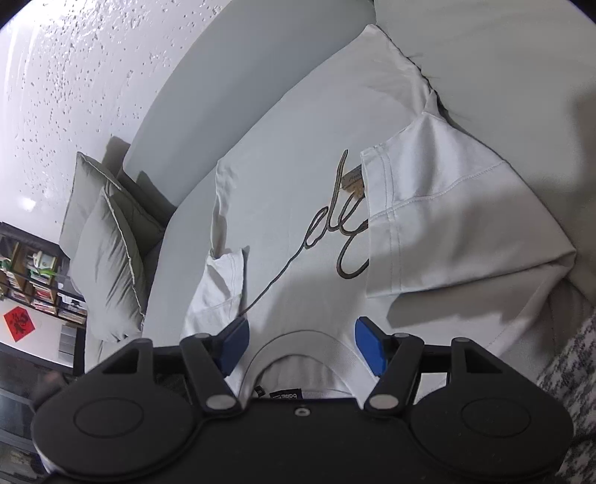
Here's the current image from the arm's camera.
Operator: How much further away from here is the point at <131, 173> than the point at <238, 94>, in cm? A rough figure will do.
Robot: 24 centimetres
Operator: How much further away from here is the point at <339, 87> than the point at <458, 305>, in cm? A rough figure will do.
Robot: 22 centimetres
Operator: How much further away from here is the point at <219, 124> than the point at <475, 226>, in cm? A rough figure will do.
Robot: 44 centimetres
